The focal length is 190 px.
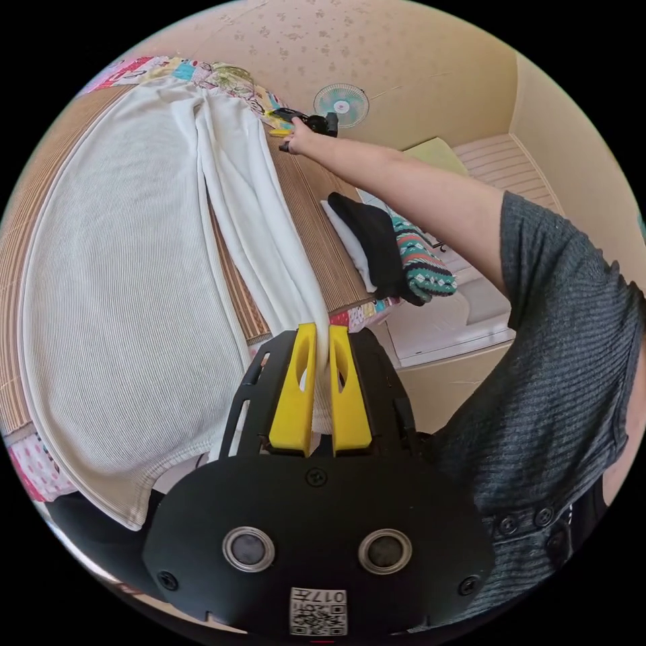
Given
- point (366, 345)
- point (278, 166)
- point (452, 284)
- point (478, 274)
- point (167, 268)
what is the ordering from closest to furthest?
point (366, 345) < point (167, 268) < point (278, 166) < point (452, 284) < point (478, 274)

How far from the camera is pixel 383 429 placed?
6.4 centimetres

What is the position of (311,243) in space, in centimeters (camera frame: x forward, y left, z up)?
(45.6, 3.6, 22.0)

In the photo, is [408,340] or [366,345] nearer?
[366,345]

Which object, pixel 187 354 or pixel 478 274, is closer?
pixel 187 354

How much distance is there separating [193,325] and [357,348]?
0.171 meters

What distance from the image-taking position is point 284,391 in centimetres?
7.8

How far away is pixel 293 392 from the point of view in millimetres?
78

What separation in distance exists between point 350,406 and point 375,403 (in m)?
0.011

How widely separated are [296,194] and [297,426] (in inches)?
23.23

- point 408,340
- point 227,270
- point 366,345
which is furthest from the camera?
point 408,340

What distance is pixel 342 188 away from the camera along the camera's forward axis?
796 millimetres

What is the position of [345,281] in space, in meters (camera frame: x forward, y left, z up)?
(0.533, -0.056, 0.137)

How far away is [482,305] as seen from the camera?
5.968 ft

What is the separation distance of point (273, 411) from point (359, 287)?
22.43 inches

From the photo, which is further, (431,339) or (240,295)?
(431,339)

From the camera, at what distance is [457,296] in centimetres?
192.1

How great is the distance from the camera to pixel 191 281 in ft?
0.579

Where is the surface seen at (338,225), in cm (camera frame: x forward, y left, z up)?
(56.9, -4.1, 33.9)

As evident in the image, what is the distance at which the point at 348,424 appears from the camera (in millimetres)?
67

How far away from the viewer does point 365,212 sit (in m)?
0.581

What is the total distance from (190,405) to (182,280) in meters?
0.133

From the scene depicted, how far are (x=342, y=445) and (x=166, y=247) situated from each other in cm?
24.9
